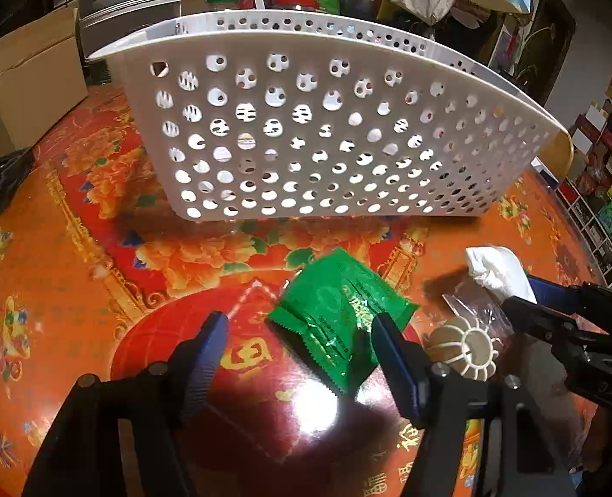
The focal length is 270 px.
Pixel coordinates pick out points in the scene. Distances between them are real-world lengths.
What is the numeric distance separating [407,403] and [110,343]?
0.497ft

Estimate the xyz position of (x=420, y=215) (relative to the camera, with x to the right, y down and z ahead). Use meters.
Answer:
(0.094, -0.027, 0.204)

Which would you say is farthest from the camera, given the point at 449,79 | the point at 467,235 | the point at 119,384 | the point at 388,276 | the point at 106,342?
the point at 467,235

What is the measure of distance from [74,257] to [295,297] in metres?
0.166

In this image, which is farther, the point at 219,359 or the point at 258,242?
the point at 258,242

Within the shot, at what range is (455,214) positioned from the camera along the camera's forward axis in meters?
0.192

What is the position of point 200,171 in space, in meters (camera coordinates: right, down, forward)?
(-0.053, -0.039, 0.122)

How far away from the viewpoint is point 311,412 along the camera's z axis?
11.4 centimetres

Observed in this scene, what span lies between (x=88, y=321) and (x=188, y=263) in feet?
0.260

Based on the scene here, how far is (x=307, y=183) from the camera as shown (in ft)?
0.458

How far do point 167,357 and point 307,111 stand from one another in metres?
0.139

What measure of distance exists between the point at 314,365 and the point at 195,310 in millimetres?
72

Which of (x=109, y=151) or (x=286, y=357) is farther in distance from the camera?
(x=109, y=151)

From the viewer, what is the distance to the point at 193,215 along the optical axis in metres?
0.152

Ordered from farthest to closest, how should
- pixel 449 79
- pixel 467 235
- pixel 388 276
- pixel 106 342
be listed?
1. pixel 467 235
2. pixel 388 276
3. pixel 106 342
4. pixel 449 79

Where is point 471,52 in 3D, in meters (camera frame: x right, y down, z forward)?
(0.707, -0.823, 0.717)

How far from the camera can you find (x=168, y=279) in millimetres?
145

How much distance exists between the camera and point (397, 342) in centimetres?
9.6

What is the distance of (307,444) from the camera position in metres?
0.104

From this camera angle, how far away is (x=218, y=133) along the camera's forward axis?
0.105m

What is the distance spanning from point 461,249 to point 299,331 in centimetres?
15.2

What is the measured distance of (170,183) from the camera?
0.418 ft

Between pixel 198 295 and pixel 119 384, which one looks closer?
pixel 119 384
